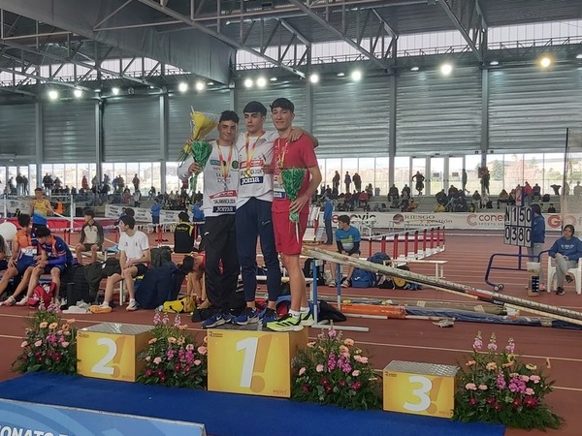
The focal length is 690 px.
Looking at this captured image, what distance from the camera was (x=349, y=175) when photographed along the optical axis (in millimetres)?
35784

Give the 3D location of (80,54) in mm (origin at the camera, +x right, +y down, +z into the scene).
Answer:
(-10273, -7966, 33023)

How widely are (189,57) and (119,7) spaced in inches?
287

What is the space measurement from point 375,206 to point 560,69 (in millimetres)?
10091

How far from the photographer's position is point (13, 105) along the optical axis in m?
43.2

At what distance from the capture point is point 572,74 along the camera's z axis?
31477mm

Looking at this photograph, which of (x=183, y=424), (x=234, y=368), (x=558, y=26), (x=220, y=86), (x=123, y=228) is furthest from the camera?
(x=220, y=86)

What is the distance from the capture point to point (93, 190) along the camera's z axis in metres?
38.0

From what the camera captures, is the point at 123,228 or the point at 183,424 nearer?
the point at 183,424

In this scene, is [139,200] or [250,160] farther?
[139,200]

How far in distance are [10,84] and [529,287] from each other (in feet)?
118

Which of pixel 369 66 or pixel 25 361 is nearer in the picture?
pixel 25 361

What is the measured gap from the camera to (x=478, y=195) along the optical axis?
32387 millimetres

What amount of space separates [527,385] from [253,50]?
24.5 metres

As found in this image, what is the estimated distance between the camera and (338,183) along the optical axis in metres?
35.6

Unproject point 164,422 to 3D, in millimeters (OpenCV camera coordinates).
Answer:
(-566, 916, 3055)

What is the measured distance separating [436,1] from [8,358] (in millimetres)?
19529

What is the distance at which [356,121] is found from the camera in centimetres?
3508

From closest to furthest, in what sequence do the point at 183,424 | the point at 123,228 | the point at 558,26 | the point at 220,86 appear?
the point at 183,424 → the point at 123,228 → the point at 558,26 → the point at 220,86

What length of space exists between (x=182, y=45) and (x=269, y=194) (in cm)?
2610

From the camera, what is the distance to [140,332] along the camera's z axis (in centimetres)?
577

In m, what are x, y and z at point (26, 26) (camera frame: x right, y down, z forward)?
(-11.72, -8.50, 29.91)

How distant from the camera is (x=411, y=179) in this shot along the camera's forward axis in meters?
34.7
